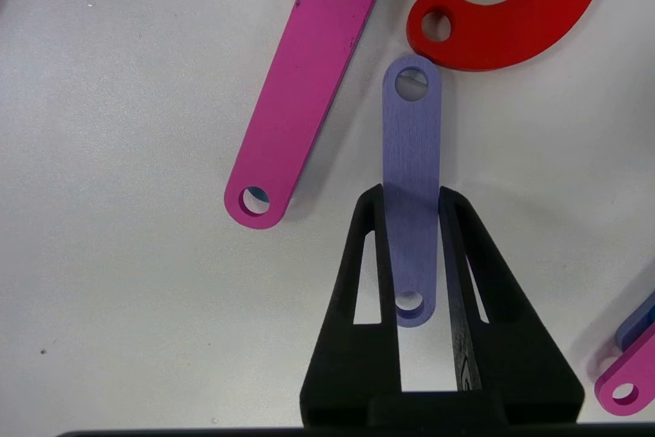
(1) how far away is the lilac bar from the camera in this shot
A) 3.1 centimetres B) 6.2 centimetres C) 12.1 centimetres
Solution: C) 12.1 centimetres
(2) What width must the gripper clear to close on the lilac bar? (Unit: centimetres)
Solution: 1.7 centimetres.
(3) Please tell me how long the lilac bar is.
A) 28.3 centimetres B) 8.5 centimetres C) 15.5 centimetres
Solution: B) 8.5 centimetres
